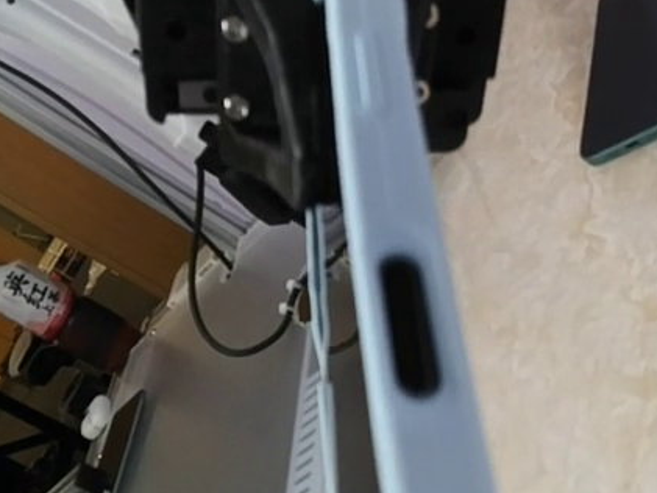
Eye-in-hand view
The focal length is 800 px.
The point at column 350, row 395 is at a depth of 48 cm.
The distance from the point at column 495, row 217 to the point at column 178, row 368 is 45 cm.
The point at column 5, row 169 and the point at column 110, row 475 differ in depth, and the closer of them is the point at column 110, row 475.
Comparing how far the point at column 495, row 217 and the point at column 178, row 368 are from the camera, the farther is the point at column 178, row 368.
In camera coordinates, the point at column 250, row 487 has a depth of 54 cm.
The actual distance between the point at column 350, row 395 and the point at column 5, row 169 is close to 137 cm.
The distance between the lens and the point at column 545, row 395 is 35 cm.
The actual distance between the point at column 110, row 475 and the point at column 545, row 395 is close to 57 cm.
